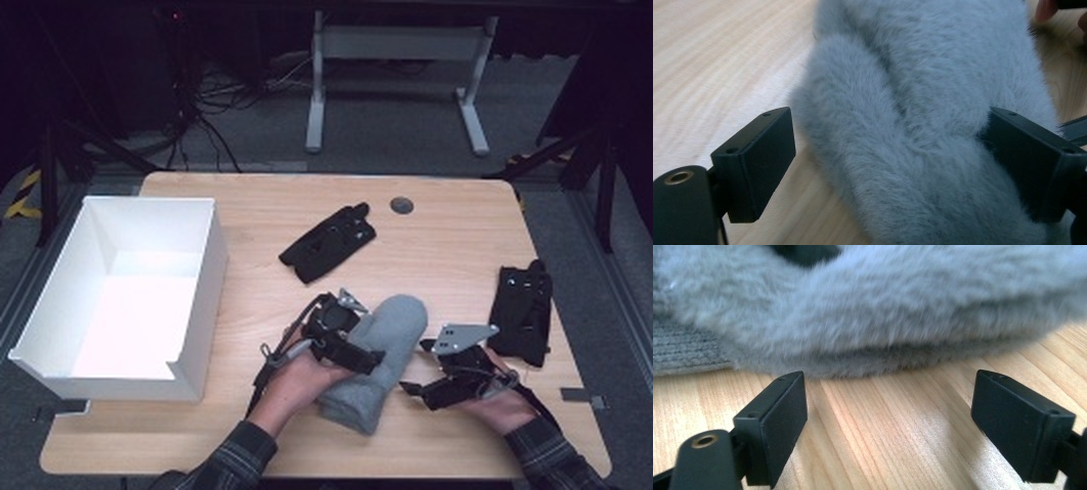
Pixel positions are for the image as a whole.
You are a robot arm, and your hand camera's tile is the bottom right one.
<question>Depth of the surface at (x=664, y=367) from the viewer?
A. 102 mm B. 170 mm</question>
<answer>A.</answer>
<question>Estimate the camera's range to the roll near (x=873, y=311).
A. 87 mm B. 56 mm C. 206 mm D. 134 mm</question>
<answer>A.</answer>
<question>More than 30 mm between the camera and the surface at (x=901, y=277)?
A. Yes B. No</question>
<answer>A.</answer>
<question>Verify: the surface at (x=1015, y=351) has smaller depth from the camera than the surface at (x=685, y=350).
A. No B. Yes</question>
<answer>A.</answer>
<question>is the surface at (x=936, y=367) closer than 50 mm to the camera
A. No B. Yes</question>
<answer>A.</answer>
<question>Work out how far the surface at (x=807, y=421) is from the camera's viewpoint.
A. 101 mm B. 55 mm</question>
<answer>A.</answer>
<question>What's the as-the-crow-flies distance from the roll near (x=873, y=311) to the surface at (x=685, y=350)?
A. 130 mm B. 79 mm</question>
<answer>B.</answer>
